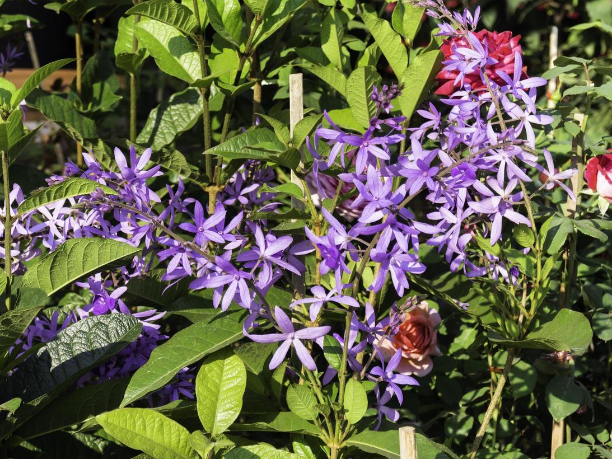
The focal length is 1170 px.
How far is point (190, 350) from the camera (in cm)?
74.8
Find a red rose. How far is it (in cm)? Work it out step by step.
Pixel: (496, 50)
Opposite edges: (438, 79), (519, 43)
Apparent size = √((519 − 438)² + (79 − 43)²) = 89 px
Actual size ≈ 6.4 cm
Depth = focal length × actual size / apparent size = 1170 × 6.4 / 89 = 84.1 cm
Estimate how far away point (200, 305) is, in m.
0.820
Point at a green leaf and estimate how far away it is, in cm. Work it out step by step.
Pixel: (71, 355)
Opposite edges: (10, 393), (134, 318)
Apparent size = √((134 − 10)² + (393 − 318)²) = 145 px
Actual size ≈ 9.6 cm
Depth = focal length × actual size / apparent size = 1170 × 9.6 / 145 = 77.5 cm
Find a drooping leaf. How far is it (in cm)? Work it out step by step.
Pixel: (183, 353)
Opposite edges: (121, 404), (244, 313)
Apparent size = √((244 − 121)² + (404 − 313)²) = 153 px
Actual size ≈ 9.8 cm
Depth = focal length × actual size / apparent size = 1170 × 9.8 / 153 = 74.9 cm
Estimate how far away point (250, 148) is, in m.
0.773
